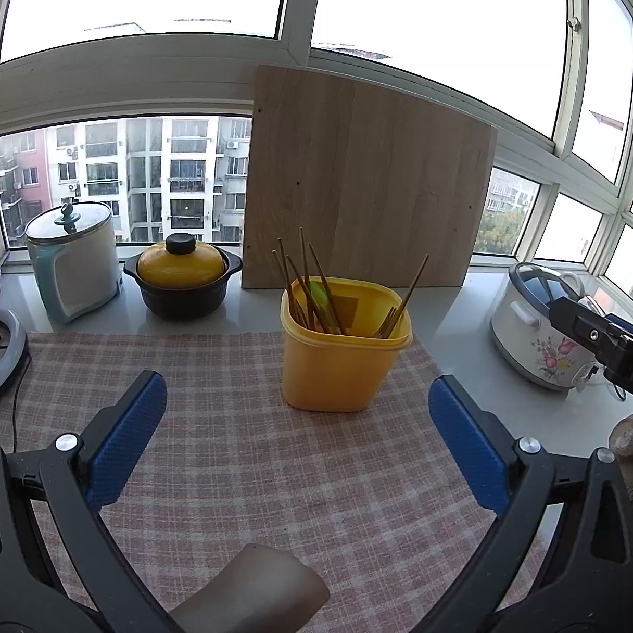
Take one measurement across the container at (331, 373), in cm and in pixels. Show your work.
Real size ~ 17.0 cm
Edges: (346, 279), (346, 411)
Size in pixels = 411 - 279 = 132 px
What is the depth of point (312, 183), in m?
0.548
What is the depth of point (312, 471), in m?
0.317
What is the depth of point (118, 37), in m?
0.367
